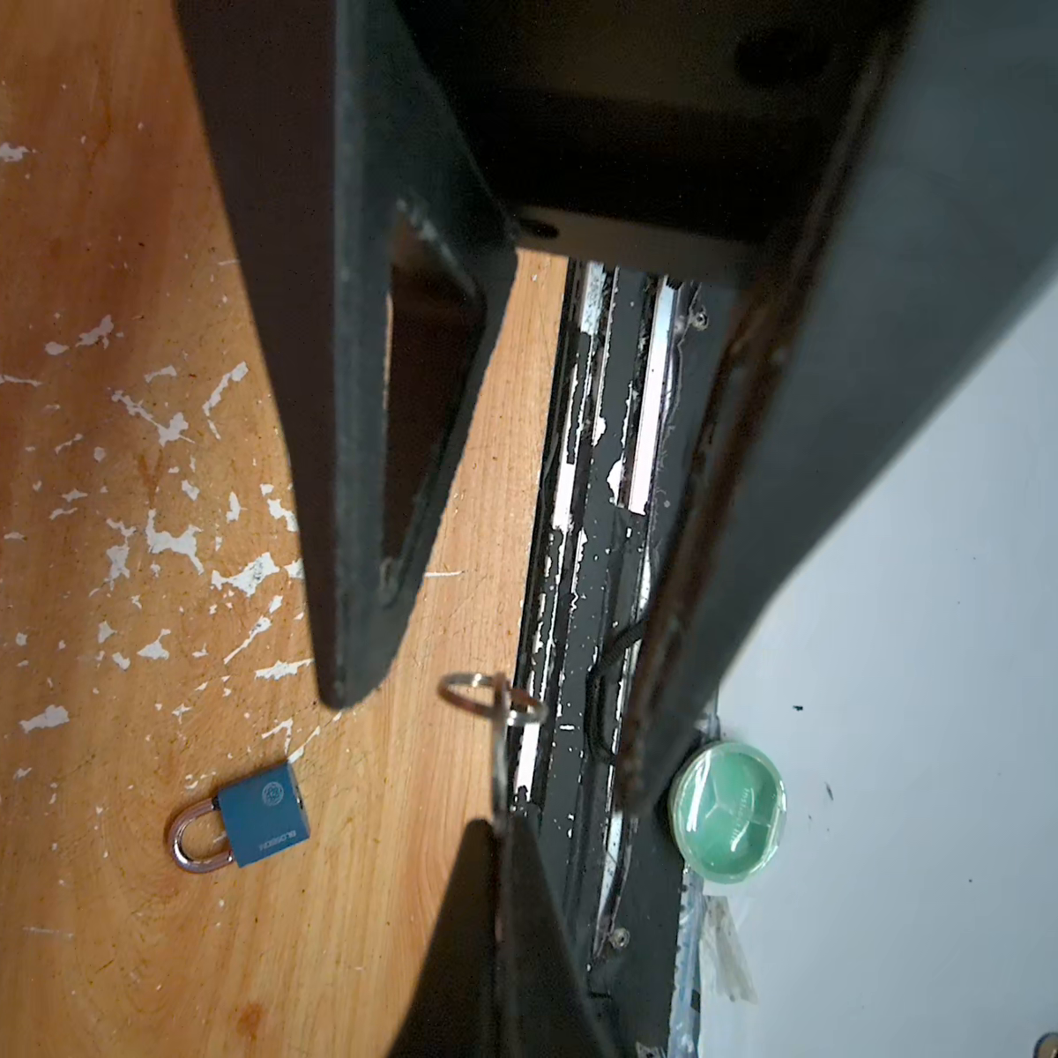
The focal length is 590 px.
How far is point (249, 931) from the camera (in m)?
0.302
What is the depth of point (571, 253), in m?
0.109
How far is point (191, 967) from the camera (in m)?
0.295
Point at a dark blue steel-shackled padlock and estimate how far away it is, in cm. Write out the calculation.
Pixel: (260, 806)
Opposite edges: (171, 853), (301, 799)
Span in the image = sqrt((301 - 171)**2 + (853 - 799)**2) = 141 px
Real span ~ 6.8 cm
Distance from the camera = focal length * real span / span in the image = 590 * 6.8 / 141 = 28.5 cm
